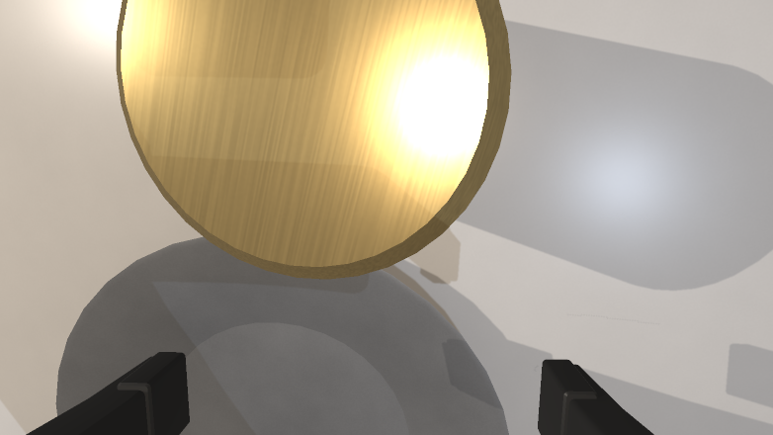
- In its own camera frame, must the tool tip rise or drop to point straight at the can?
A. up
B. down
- A
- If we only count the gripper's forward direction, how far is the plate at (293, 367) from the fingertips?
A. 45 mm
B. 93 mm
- B
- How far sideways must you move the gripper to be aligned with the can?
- left 5 mm
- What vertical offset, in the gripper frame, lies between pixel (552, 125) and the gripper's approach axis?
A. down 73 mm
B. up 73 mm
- B
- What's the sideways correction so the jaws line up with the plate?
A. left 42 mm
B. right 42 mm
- A
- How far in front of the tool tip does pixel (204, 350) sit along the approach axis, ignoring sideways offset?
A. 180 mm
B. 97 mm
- B
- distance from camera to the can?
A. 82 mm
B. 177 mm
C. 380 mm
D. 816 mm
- A
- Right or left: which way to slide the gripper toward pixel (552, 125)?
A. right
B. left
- A
